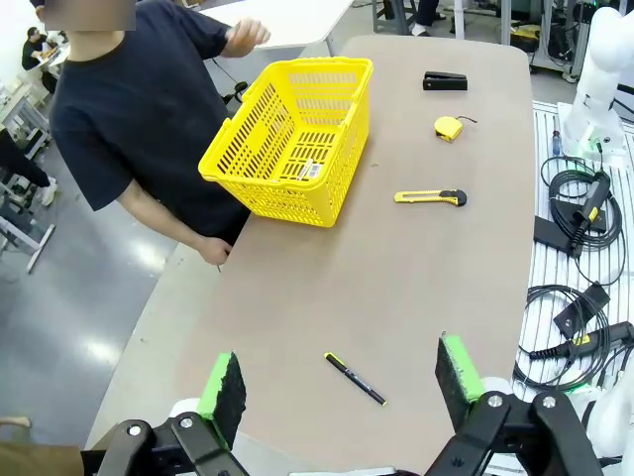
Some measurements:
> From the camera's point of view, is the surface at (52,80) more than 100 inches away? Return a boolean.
true
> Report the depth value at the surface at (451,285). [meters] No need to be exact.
0.61 meters
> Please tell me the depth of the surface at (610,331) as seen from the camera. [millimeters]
567 millimeters
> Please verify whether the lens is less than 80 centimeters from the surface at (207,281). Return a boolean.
false
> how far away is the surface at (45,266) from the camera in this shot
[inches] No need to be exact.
92 inches
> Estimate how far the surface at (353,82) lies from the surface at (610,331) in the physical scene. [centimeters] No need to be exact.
79 centimeters
